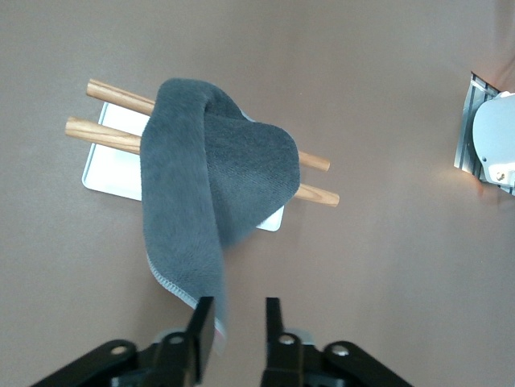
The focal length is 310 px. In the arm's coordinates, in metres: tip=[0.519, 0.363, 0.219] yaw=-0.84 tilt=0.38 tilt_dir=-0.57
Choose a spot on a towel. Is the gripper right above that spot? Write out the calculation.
Towel: pixel (220, 171)
Where the gripper would land: (226, 299)
Error right in the picture ≈ 0.012 m
Error up in the picture ≈ 0.083 m
Picture right, in the arm's axes = (cos(yaw), sin(yaw)) = (cos(-0.84), sin(-0.84)) = (0.667, -0.745)
Picture up, in the arm's axes = (-sin(yaw), cos(yaw)) = (0.745, 0.667)
Move = error right · picture right + error up · picture up = 0.012 · (0.667, -0.745) + 0.083 · (0.745, 0.667) = (0.070, 0.046) m
Target = tip + move = (0.519, 0.363) + (0.070, 0.046) = (0.589, 0.409) m
Distance to move = √(0.070² + 0.046²) = 0.084 m
Lined up (within 0.02 m)? 0.084 ≥ 0.02, so no
